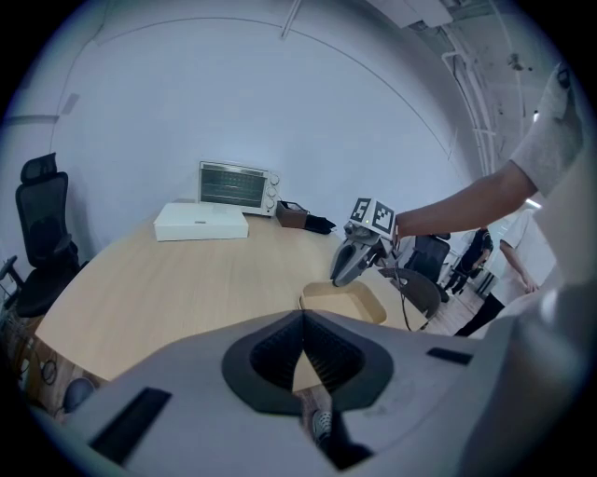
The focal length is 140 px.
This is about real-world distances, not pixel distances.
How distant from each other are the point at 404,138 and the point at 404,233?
4.958ft

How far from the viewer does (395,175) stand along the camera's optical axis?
48.10 inches

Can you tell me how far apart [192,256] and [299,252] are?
36.2cm

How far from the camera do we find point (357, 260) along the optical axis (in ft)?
0.848

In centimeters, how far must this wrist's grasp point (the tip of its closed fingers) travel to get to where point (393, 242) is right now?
24.1

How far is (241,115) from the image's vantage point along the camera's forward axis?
678mm

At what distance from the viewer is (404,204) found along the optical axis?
143.7 cm

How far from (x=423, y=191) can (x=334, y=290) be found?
206.0cm

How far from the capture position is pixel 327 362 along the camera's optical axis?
75 mm

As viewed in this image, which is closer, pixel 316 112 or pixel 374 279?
pixel 374 279

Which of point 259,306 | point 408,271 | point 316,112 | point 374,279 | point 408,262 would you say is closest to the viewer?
point 259,306

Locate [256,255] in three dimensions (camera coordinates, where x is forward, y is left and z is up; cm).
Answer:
(44.3, 14.4, -5.9)

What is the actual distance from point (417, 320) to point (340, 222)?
40.34 inches

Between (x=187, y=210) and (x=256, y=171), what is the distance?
0.363m

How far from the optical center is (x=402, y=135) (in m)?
1.040

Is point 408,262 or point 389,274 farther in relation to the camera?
point 408,262

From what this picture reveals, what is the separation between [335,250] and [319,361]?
1.863 ft

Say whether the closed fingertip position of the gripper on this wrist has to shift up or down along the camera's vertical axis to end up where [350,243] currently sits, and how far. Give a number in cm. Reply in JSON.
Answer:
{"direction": "up", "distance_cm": 4.0}

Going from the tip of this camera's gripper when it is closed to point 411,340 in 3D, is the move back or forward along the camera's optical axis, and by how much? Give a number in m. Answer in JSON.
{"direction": "back", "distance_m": 0.062}

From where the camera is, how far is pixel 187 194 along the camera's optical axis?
783mm

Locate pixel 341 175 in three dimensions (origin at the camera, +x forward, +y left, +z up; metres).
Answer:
(1.063, -0.338, 0.507)

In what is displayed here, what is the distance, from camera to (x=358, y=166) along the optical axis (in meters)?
1.065

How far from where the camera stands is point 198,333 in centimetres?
18.5

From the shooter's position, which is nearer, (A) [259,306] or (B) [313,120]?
(A) [259,306]

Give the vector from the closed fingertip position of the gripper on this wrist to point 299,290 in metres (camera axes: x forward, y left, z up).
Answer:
(0.245, 0.009, -0.085)

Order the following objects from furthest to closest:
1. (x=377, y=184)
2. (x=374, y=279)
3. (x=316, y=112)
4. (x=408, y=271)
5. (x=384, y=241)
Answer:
(x=377, y=184)
(x=408, y=271)
(x=316, y=112)
(x=374, y=279)
(x=384, y=241)

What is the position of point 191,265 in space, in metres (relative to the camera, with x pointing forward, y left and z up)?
(0.317, 0.290, -0.076)
